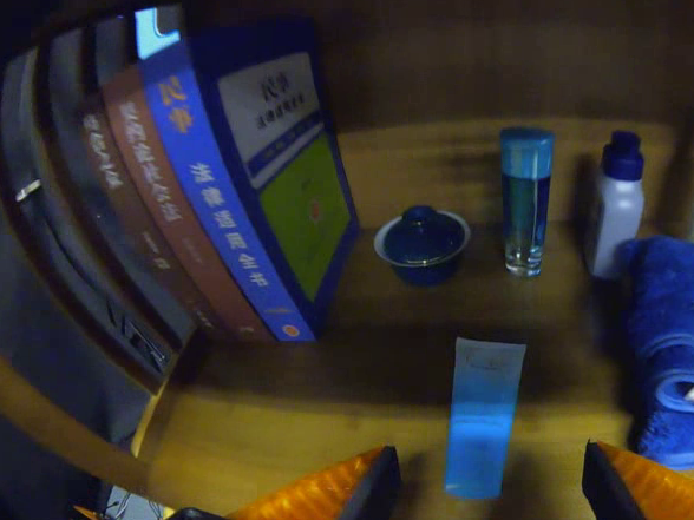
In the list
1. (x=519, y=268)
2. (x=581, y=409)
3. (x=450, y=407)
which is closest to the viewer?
(x=581, y=409)

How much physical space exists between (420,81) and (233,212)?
0.673 ft

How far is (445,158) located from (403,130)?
52 millimetres

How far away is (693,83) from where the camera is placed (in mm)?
206

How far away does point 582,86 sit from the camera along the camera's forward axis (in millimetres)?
258

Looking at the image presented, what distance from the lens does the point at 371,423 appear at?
9.11 inches

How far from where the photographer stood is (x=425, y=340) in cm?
27.8

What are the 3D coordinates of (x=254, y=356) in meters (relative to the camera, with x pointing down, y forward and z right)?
(0.090, 0.319, -0.084)

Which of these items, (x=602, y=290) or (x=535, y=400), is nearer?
(x=535, y=400)

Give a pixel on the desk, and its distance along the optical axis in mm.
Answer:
(248,423), 261 mm

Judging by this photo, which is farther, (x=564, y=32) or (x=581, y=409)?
(x=564, y=32)

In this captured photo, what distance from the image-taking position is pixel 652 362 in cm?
13.5

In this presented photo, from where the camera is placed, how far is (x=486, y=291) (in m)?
0.299

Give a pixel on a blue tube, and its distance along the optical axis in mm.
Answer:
[485, 418], 202 mm

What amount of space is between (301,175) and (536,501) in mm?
309

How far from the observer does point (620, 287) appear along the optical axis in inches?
10.08

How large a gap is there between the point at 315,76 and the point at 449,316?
0.272 metres

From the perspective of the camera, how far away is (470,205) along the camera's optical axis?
0.378 m

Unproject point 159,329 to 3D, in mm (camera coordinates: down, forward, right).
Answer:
(62, 317, -176)
